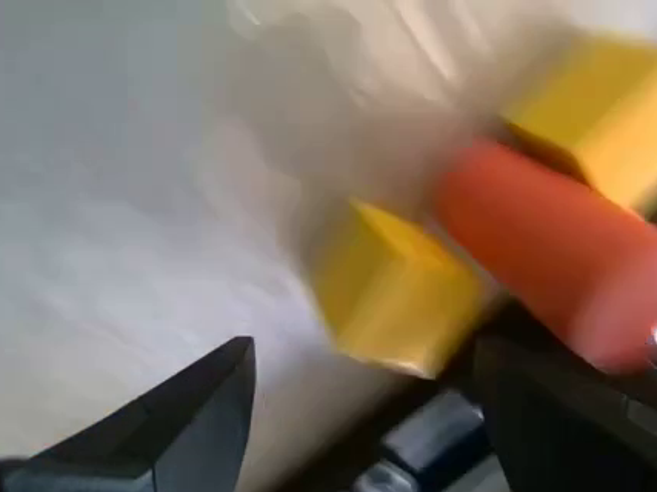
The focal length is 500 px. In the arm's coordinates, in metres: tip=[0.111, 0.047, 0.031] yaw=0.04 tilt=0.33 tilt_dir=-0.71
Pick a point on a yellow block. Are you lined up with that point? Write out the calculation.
Yellow block: at (394, 292)
Going straight down, the gripper lands at: (334, 293)
Error right in the picture ≈ 0.012 m
Error up in the picture ≈ 0.005 m
Picture right, in the arm's axes = (cos(yaw), sin(yaw)) = (cos(0.04), sin(0.04)) = (0.999, 0.040)
Picture up, in the arm's axes = (-sin(yaw), cos(yaw)) = (-0.040, 0.999)
Move = error right × picture right + error up × picture up = 0.012 × (0.999, 0.040) + 0.005 × (-0.040, 0.999) = (0.012, 0.005) m
Goal = tip + move = (0.111, 0.047) + (0.012, 0.005) = (0.123, 0.052) m
Distance to move = √(0.012² + 0.005²) = 0.013 m
Lined up (within 0.02 m)? 0.013 < 0.02, so yes
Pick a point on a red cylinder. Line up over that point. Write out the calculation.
Red cylinder: at (563, 252)
Going straight down, the gripper lands at: (334, 293)
Error right in the picture ≈ 0.044 m
Error up in the picture ≈ 0.021 m
Picture right, in the arm's axes = (cos(yaw), sin(yaw)) = (cos(0.04), sin(0.04)) = (0.999, 0.040)
Picture up, in the arm's axes = (-sin(yaw), cos(yaw)) = (-0.040, 0.999)
Move = error right × picture right + error up × picture up = 0.044 × (0.999, 0.040) + 0.021 × (-0.040, 0.999) = (0.043, 0.023) m
Goal = tip + move = (0.111, 0.047) + (0.043, 0.023) = (0.154, 0.070) m
Distance to move = √(0.043² + 0.023²) = 0.049 m
Lined up before moving (within 0.02 m)? 0.049 ≥ 0.02, so no
